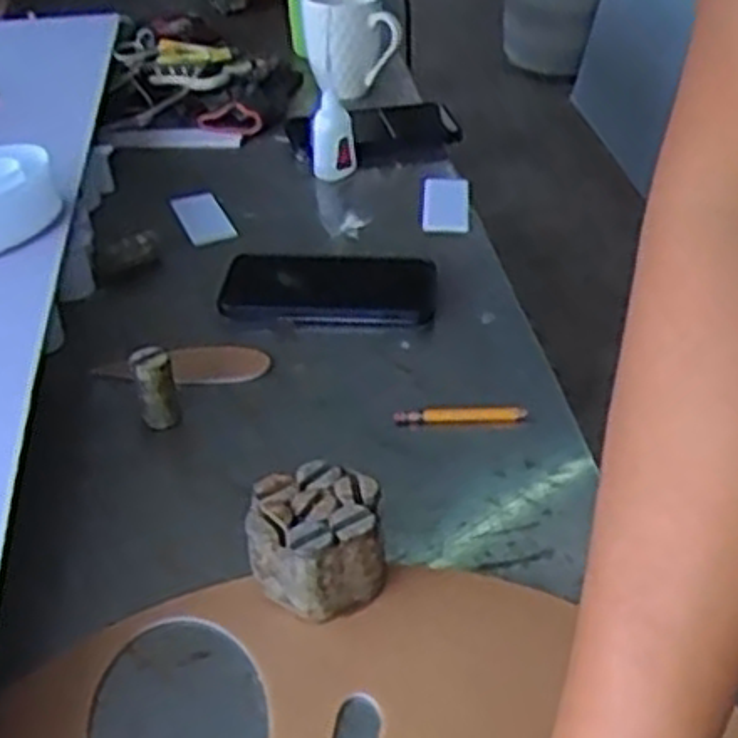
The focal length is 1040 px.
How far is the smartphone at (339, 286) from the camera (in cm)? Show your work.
Edges: (220, 288), (436, 293)
Actual size across the line of sight ≈ 16.8 cm
Size in pixels = sqrt((436 - 220)^2 + (293 - 288)^2) = 216 px
Distance from the camera = focal length * actual size / size in pixels = 1040 * 16.8 / 216 = 80.9 cm
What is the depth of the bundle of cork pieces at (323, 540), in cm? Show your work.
Edges: (315, 460), (315, 622)
Actual size across the line of sight ≈ 8.9 cm
Size in pixels = 622 - 460 = 162 px
Distance from the camera = focal length * actual size / size in pixels = 1040 * 8.9 / 162 = 57.1 cm
